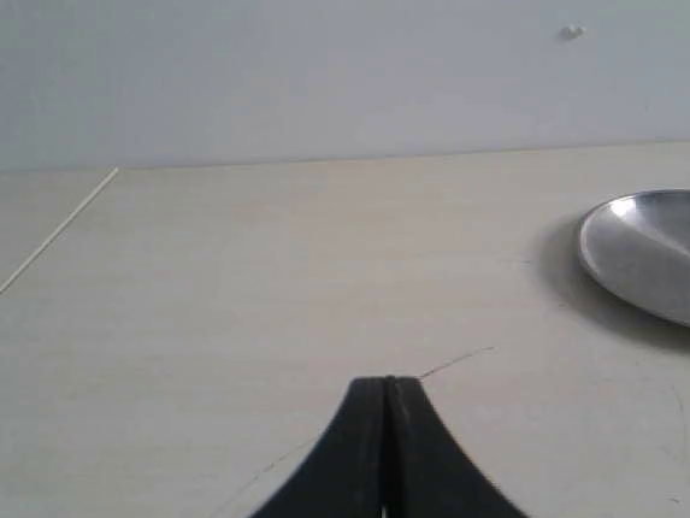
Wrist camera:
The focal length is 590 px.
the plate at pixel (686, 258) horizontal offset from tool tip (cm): right 23.8
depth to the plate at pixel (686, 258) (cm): 47.2
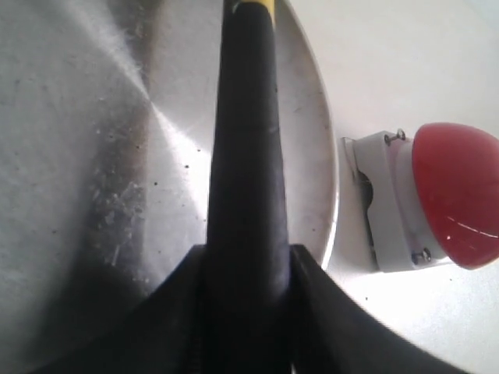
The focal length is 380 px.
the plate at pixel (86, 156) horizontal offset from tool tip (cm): left 5.5
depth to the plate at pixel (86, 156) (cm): 12.8
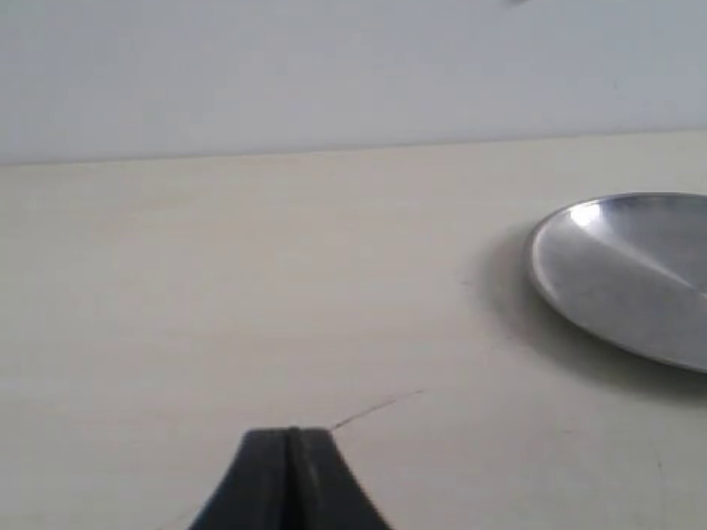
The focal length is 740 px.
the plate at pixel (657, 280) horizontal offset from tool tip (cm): right 23.2
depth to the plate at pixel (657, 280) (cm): 47.1
